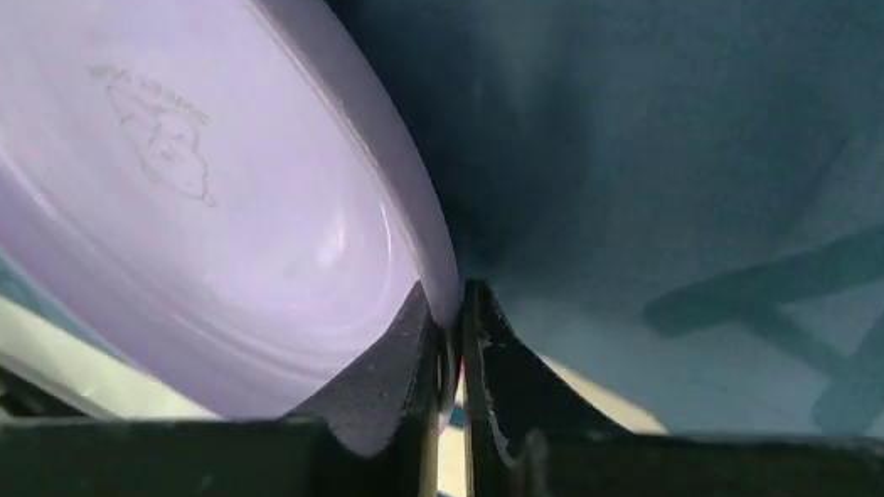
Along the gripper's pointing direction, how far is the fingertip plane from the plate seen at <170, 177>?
Close to 0.041 meters.
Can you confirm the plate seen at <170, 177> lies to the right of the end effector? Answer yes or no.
No.
